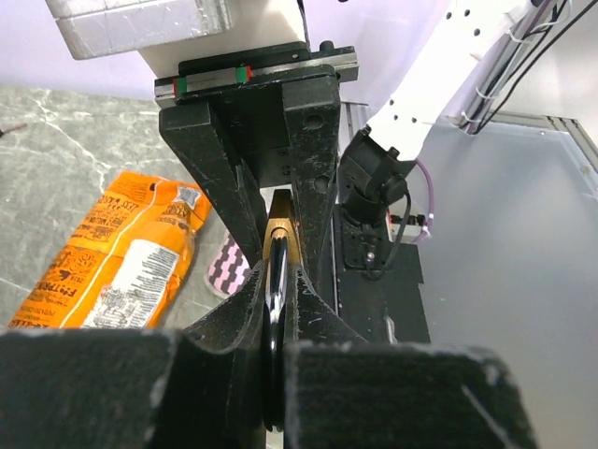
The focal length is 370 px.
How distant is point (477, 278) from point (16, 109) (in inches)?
31.72

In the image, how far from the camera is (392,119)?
430 millimetres

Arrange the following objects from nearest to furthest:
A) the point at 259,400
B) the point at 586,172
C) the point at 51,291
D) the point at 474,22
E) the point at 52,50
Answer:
the point at 259,400, the point at 474,22, the point at 51,291, the point at 52,50, the point at 586,172

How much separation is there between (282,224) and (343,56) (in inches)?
2.74

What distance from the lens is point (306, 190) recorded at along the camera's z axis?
0.163m

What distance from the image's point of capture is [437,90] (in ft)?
1.311

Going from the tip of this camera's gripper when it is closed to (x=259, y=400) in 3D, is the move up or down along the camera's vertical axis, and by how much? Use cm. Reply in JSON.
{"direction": "down", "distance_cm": 1.8}

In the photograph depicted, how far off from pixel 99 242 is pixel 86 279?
5.0cm

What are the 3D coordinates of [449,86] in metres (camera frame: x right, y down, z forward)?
(0.166, -0.153, 0.396)

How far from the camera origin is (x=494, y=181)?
0.662 m

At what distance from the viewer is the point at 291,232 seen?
15.4 cm

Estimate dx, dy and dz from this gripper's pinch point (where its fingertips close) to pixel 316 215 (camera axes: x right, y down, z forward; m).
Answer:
(0.015, -0.023, 0.022)

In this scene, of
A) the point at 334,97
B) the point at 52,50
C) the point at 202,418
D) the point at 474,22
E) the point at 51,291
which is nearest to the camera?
the point at 202,418

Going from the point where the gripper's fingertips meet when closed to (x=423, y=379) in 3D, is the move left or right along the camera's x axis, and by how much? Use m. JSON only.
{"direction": "right", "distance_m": 0.017}

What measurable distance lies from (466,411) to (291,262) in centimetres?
11.2

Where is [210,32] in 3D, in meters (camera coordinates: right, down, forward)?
(-0.021, -0.047, 0.087)

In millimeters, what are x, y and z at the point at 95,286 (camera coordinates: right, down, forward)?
(-235, 70, 422)

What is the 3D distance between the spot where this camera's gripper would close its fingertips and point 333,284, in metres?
0.360

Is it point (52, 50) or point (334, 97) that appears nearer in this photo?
point (334, 97)

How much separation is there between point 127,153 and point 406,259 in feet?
1.550

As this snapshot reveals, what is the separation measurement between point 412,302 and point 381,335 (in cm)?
6.8

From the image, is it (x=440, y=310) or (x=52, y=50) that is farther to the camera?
(x=52, y=50)

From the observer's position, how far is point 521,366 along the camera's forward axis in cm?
45.7

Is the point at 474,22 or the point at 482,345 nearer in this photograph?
the point at 474,22

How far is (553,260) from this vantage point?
56.7 centimetres

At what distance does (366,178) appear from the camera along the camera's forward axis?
45.9 centimetres

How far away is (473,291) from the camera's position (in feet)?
1.685
